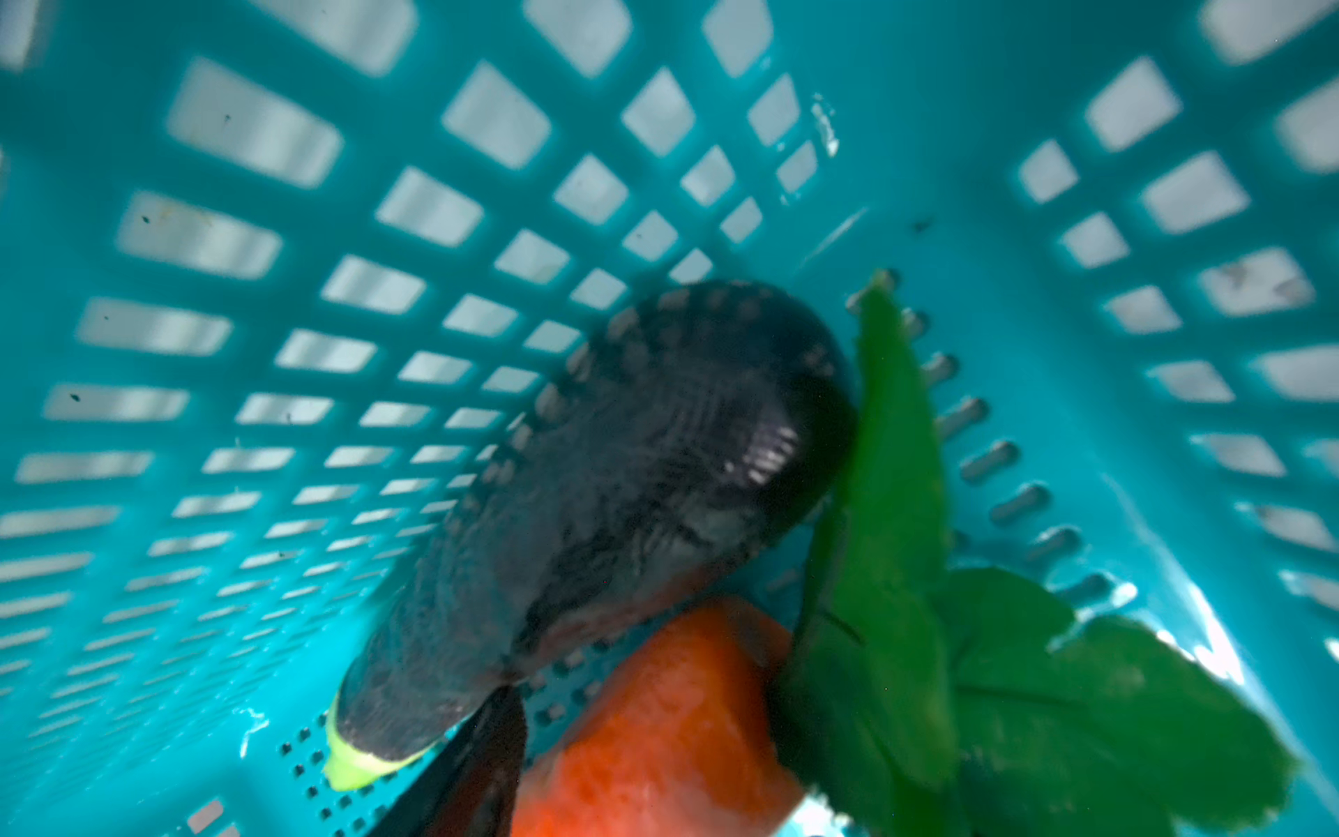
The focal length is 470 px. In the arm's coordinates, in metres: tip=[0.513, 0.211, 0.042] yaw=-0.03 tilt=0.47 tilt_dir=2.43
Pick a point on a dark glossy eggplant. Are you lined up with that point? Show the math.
Dark glossy eggplant: pixel (616, 478)
Going straight down, the gripper lands at: (676, 708)
Gap right in the picture ~ 0.000 m
Gap up in the picture ~ 0.049 m
Picture right, in the arm's axes = (cos(yaw), sin(yaw)) = (cos(-0.03), sin(-0.03)) = (1.000, -0.030)
Picture up, in the arm's axes = (-sin(yaw), cos(yaw)) = (0.030, 1.000)
Move = gap right * picture right + gap up * picture up = 0.000 * (1.000, -0.030) + 0.049 * (0.030, 1.000) = (0.001, 0.049) m
Target = tip + move = (0.513, 0.211) + (0.001, 0.049) = (0.514, 0.260) m
Distance to move = sqrt(0.001**2 + 0.049**2) = 0.049 m
Lined up (within 0.02 m)? 0.049 >= 0.02, so no
